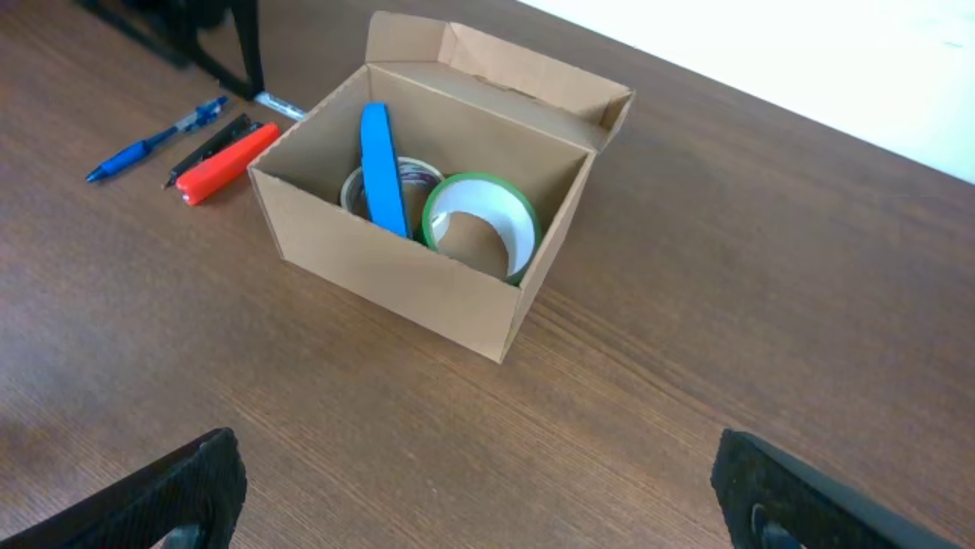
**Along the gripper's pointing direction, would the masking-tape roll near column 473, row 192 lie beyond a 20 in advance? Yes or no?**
No.

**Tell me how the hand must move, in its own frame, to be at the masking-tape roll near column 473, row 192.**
0.4 in left, 1.2 in down, 11.6 in forward.

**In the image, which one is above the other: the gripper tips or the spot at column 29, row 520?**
The gripper tips.

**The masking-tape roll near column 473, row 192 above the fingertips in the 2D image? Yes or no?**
Yes.

